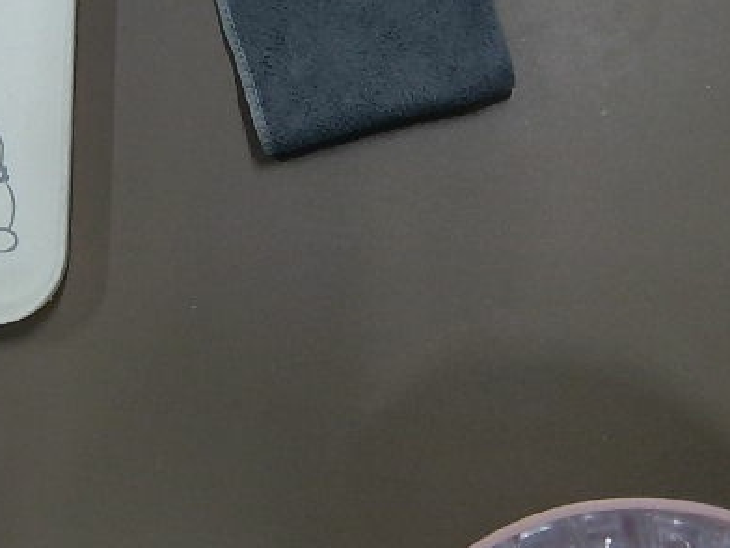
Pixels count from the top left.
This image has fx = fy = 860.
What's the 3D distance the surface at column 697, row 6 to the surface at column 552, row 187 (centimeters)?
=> About 10.6 cm.
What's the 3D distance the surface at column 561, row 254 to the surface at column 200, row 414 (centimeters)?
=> About 18.0 cm.
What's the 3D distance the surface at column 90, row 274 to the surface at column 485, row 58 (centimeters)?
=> About 21.0 cm.
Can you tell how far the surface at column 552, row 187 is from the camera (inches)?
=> About 15.8 in.
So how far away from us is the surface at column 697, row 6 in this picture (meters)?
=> The surface at column 697, row 6 sits about 0.408 m away.
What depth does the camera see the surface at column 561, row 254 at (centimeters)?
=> About 39.8 cm from the camera.
